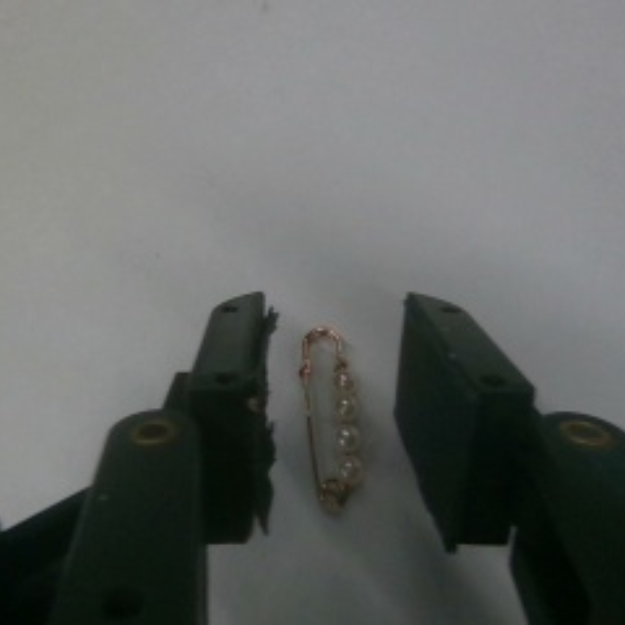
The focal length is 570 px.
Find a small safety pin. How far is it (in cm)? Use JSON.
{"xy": [337, 485], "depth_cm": 11.4}
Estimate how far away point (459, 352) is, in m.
0.08
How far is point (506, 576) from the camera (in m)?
0.11
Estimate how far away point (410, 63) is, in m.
0.17
